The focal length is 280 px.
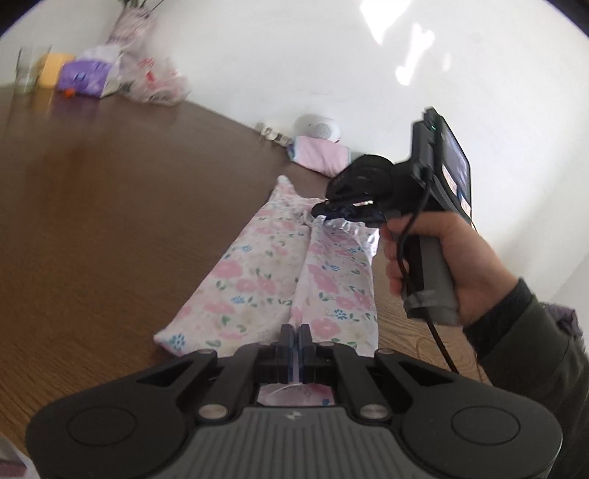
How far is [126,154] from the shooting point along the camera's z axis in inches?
11.62

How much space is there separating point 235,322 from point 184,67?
82.4cm

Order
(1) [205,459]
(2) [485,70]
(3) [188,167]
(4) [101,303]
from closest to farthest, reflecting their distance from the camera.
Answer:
(1) [205,459]
(4) [101,303]
(3) [188,167]
(2) [485,70]

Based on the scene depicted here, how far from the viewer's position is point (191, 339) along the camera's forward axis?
150mm

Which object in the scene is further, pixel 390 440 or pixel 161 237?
pixel 161 237

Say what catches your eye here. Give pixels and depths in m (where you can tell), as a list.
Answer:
- brown counter (92, 221): 0.191 m
- pink floral garment (265, 280)

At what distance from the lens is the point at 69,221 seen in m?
0.175

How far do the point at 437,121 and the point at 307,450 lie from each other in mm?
256

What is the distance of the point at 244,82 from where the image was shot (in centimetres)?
64.0

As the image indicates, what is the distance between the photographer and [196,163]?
1.212 ft

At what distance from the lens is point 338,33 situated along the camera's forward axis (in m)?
0.534

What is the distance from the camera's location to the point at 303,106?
671 mm

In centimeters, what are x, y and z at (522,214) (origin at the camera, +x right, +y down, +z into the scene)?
(85.0, -19.8, 73.9)

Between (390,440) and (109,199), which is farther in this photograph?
(109,199)

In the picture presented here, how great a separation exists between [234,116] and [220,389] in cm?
80.2

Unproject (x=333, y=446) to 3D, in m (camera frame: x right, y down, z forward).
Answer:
(0.008, 0.038, 0.049)

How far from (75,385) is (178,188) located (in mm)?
250

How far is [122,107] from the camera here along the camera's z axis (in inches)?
16.12
